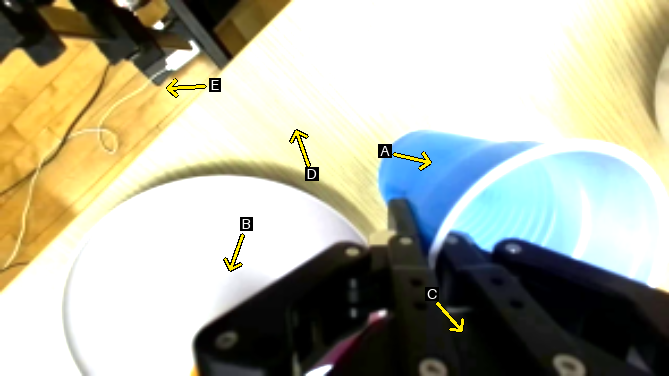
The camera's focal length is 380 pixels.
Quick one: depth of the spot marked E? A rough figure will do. Depth: 95 centimeters.
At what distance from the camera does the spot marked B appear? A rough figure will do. Depth: 31 centimeters.
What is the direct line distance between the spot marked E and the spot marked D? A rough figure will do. Roughly 80 centimeters.
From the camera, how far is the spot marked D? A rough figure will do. The spot marked D sits about 28 centimeters away.
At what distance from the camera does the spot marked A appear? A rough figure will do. 17 centimeters from the camera.
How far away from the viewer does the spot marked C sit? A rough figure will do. 9 centimeters from the camera.
